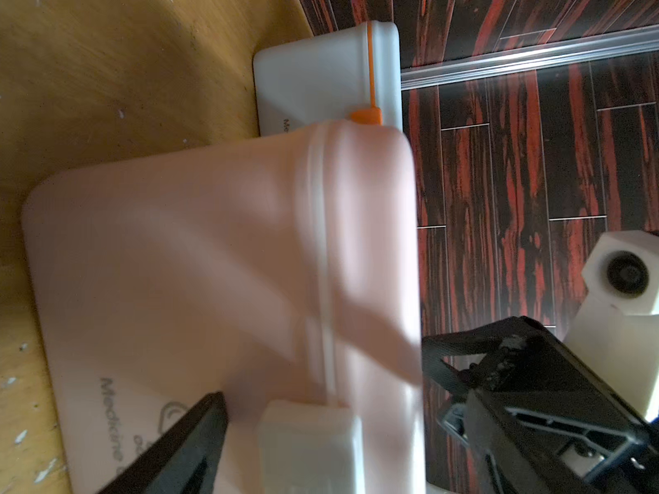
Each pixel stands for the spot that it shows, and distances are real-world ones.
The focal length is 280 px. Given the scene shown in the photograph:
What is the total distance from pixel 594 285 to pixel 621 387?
51 millimetres

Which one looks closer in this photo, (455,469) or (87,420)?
(87,420)

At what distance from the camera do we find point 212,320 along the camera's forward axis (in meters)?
0.10

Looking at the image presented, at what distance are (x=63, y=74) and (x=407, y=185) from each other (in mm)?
167

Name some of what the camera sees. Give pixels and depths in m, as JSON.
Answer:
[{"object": "printed logo", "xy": [113, 419], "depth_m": 0.115}, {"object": "white latch block", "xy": [308, 445], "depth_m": 0.084}]

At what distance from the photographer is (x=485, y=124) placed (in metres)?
0.65

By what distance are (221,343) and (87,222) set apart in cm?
6.6

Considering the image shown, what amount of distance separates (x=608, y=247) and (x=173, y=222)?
200 mm

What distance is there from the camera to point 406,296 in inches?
3.52

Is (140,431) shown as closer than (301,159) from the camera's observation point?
No

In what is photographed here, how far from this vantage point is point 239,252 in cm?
9.2

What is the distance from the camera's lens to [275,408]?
3.58 inches

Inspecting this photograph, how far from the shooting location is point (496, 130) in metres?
0.64

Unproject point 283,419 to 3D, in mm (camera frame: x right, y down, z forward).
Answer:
(-14, 51, 87)

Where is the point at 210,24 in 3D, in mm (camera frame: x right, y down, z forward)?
(-100, -175, 240)

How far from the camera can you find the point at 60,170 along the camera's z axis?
5.22 inches

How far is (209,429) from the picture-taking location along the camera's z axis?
0.09m

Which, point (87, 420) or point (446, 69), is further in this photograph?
point (446, 69)
